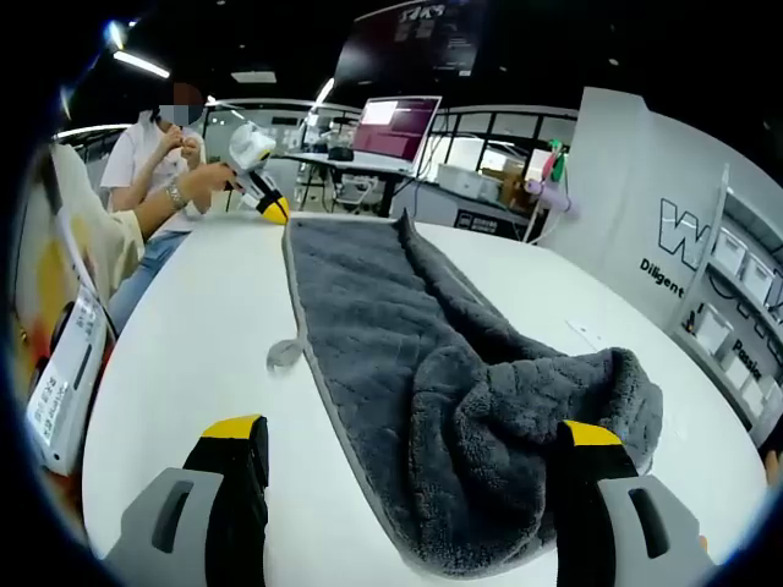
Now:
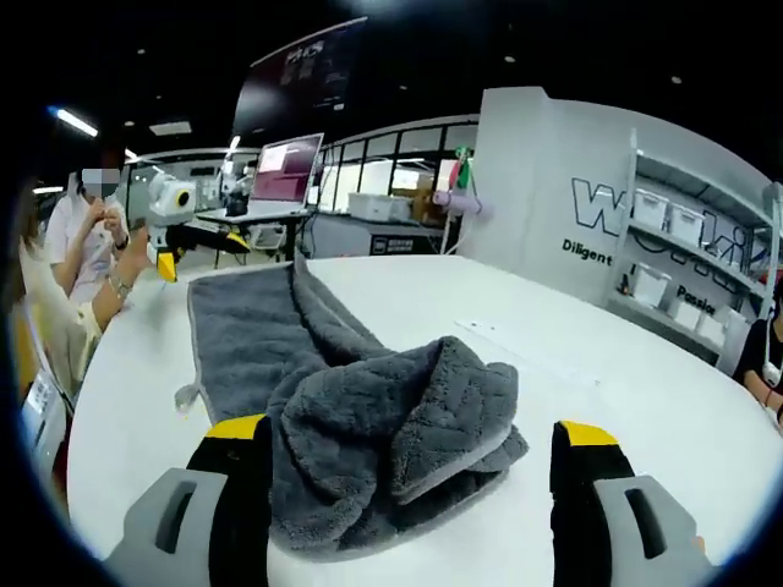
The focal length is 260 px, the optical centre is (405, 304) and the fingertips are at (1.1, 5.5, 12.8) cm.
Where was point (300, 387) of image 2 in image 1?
[480, 377]
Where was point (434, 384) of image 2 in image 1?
[623, 398]
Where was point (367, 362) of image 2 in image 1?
[554, 361]
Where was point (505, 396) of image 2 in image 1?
[658, 418]
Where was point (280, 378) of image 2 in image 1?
[419, 355]
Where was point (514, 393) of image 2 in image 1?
[662, 415]
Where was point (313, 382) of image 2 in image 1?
[502, 375]
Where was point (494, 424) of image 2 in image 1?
[653, 444]
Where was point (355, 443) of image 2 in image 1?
[524, 450]
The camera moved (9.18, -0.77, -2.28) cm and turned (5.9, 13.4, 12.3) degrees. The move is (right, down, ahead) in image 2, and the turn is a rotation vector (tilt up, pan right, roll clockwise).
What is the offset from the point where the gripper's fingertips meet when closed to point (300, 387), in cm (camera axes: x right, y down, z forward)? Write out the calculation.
Same point in image 1: (480, 377)
Lens distortion: too large to triangulate
Depth ≈ 16.0 cm
Right of the camera ≈ -7.2 cm
Down from the camera ≈ 5.6 cm
Offset = (right, down, depth) - fingertips = (-7.2, 5.6, 16.0) - (1.1, 5.5, 12.8) = (-8.3, 0.1, 3.2) cm
Would the fingertips close on that exact spot? no
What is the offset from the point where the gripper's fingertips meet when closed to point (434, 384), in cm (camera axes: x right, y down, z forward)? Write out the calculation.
Same point in image 1: (623, 398)
Lens distortion: too large to triangulate
Depth ≈ 14.8 cm
Right of the camera ≈ 1.7 cm
Down from the camera ≈ 4.7 cm
Offset = (right, down, depth) - fingertips = (1.7, 4.7, 14.8) - (1.1, 5.5, 12.8) = (0.6, -0.8, 2.0) cm
Would the fingertips close on that exact spot? no
